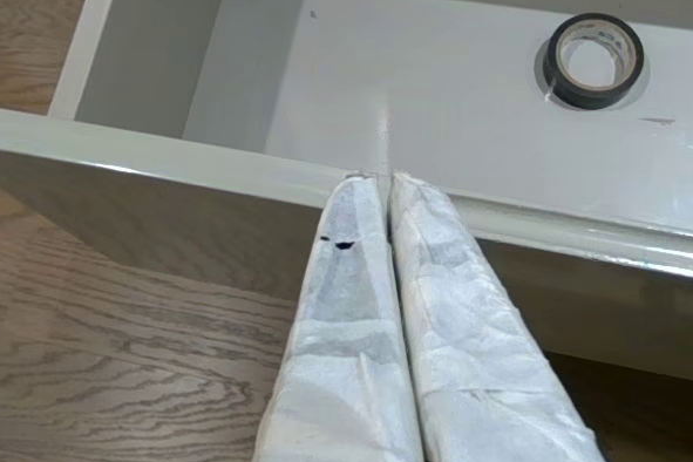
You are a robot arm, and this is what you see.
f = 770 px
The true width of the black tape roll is 2.5 inches.
